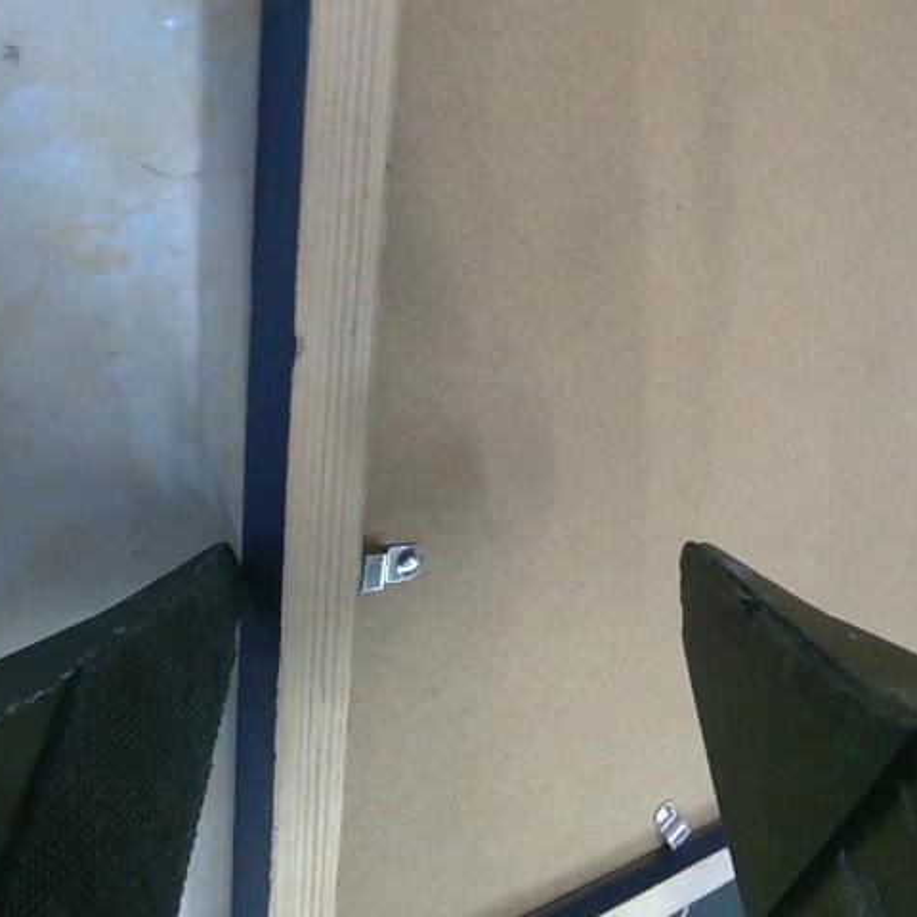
1. Ignoring left-right and up-down, how far ahead of the fingers along the gripper's axis is the small metal clip near (394,564)? (in metres)
0.010
2. Please say if the small metal clip near (394,564) is on the left or right of the tool.
left
